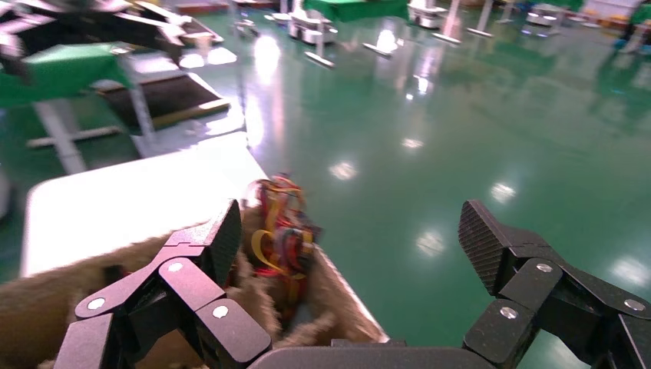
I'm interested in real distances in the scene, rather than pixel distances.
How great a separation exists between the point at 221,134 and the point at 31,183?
1.112 m

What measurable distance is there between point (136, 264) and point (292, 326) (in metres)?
0.223

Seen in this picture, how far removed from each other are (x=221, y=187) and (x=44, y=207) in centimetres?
43.9

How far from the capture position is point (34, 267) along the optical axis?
70.8cm

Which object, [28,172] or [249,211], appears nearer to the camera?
[249,211]

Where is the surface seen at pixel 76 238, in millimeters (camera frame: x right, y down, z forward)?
(-590, 118, 778)

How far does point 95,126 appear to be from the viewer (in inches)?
94.02

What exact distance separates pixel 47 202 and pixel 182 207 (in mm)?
344

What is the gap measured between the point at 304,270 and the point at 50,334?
0.320 metres

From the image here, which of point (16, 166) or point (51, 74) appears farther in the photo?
point (16, 166)

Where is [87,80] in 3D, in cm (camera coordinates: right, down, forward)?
(-87.7, -39.5, 121.3)

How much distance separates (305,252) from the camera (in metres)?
0.418

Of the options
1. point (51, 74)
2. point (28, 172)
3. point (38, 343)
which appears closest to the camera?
point (38, 343)

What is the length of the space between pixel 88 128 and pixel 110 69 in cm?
142.4

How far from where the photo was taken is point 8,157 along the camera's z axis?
2.007 metres

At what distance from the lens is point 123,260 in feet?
1.364

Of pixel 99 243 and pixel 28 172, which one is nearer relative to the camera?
pixel 99 243

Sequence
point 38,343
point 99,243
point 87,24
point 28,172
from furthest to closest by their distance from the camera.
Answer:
point 28,172 > point 99,243 > point 38,343 > point 87,24

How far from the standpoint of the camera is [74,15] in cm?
28.2

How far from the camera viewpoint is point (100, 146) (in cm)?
221.5

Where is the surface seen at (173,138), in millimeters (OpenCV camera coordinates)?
(-799, -256, 1723)

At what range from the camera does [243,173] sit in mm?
1027

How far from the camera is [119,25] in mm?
303
